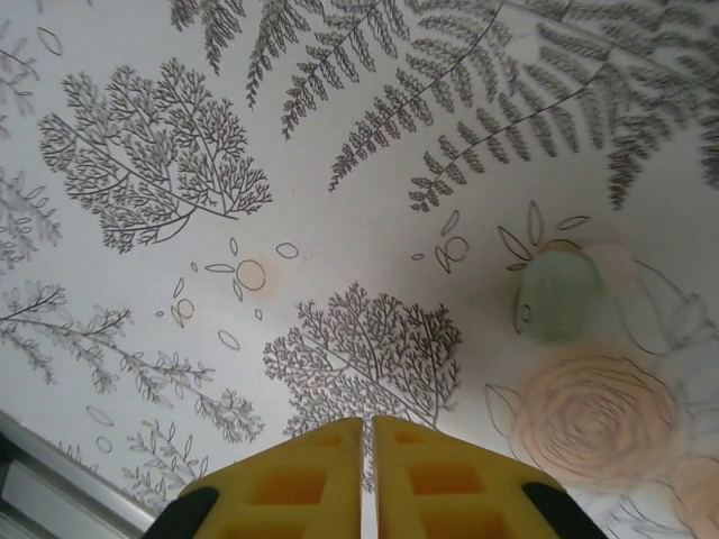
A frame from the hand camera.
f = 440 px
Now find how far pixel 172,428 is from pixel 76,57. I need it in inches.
4.6in
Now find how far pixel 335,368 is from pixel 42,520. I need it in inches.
5.8in
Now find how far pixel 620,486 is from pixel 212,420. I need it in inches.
4.7in
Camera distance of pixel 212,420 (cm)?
14.1cm
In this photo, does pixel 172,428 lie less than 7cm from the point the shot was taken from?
No
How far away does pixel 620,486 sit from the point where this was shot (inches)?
4.5in
